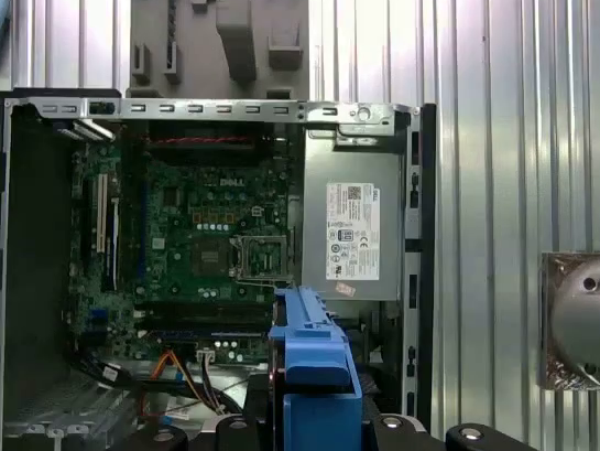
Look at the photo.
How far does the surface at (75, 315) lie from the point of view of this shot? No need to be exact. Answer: 18 in
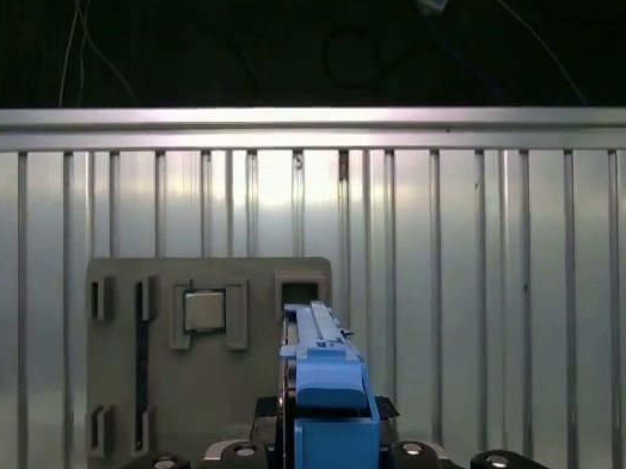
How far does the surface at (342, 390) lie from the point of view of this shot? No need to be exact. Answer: 5 in
